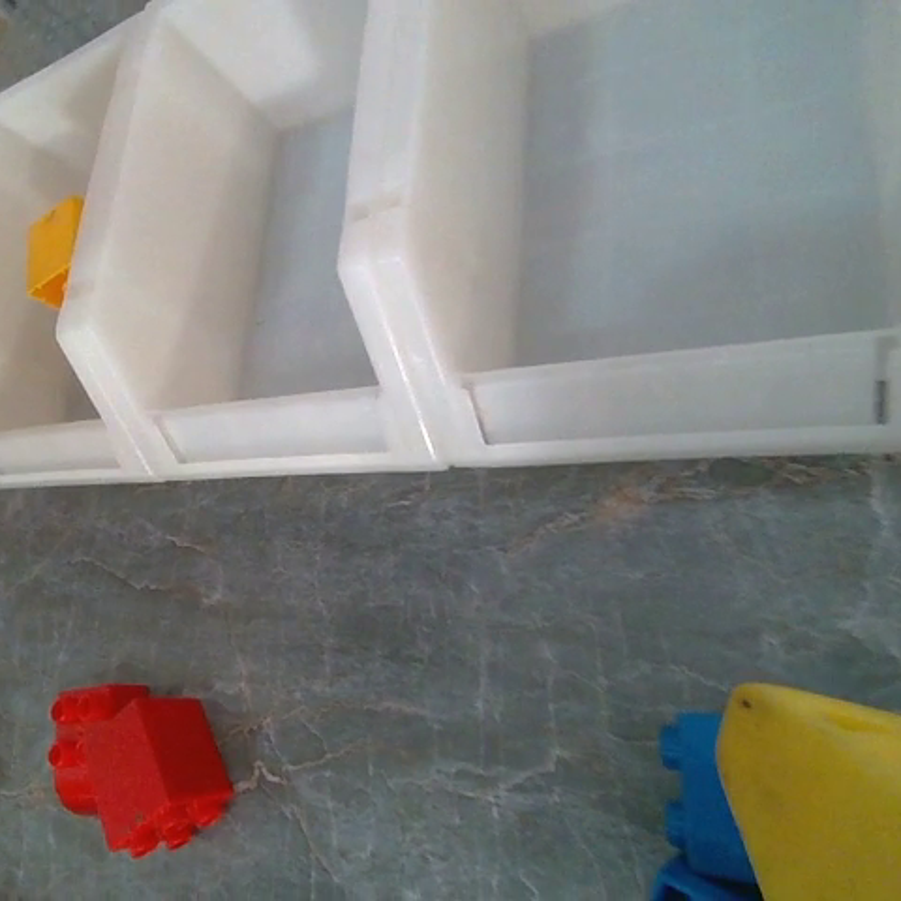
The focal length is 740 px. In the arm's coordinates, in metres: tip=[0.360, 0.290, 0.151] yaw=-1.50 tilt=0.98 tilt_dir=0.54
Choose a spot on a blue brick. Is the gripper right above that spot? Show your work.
Blue brick: at (687, 808)
Where the gripper would land: (631, 726)
Gap right in the image ≈ 0.018 m
Gap up in the image ≈ -0.017 m
Image right, in the arm's axes = (cos(yaw), sin(yaw)) = (cos(-1.50), sin(-1.50)) = (0.071, -0.997)
Image up, in the arm's axes = (-sin(yaw), cos(yaw)) = (0.997, 0.071)
Move = gap right · image right + gap up · image up = 0.018 · (0.071, -0.997) + (-0.017) · (0.997, 0.071) = (-0.016, -0.019) m
Goal = tip + move = (0.360, 0.290) + (-0.016, -0.019) = (0.344, 0.271) m
Distance to move = √((-0.016)² + (-0.019)²) = 0.025 m
Lined up (within 0.02 m)? 0.025 ≥ 0.02, so no
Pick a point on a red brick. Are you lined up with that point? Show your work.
Red brick: at (143, 763)
Where the gripper would land: (631, 726)
Gap right in the image ≈ -0.151 m
Gap up in the image ≈ -0.010 m
Image right, in the arm's axes = (cos(yaw), sin(yaw)) = (cos(-1.50), sin(-1.50)) = (0.071, -0.997)
Image up, in the arm's axes = (-sin(yaw), cos(yaw)) = (0.997, 0.071)
Move = gap right · image right + gap up · image up = -0.151 · (0.071, -0.997) + (-0.010) · (0.997, 0.071) = (-0.021, 0.150) m
Goal = tip + move = (0.360, 0.290) + (-0.021, 0.150) = (0.339, 0.440) m
Distance to move = √((-0.021)² + 0.150²) = 0.151 m
Lined up (within 0.02 m)? 0.151 ≥ 0.02, so no
